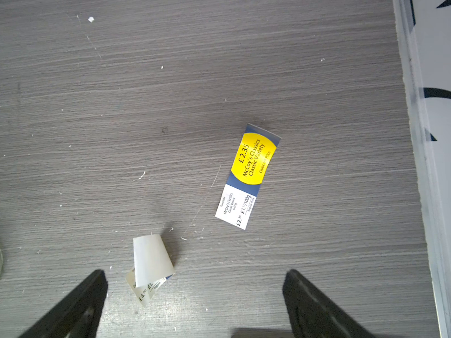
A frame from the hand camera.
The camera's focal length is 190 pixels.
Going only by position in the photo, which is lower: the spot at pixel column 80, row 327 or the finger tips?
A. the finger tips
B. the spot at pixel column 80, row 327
B.
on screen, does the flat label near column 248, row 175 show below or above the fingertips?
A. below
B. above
B.
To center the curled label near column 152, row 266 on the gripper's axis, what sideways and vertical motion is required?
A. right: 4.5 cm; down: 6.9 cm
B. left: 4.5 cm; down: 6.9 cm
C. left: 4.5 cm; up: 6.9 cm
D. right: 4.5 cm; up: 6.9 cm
B.
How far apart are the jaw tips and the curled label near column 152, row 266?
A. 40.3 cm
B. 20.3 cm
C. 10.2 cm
C.
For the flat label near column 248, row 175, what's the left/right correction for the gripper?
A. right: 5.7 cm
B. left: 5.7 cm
A.
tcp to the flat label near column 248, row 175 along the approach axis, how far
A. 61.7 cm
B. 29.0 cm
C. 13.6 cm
C.
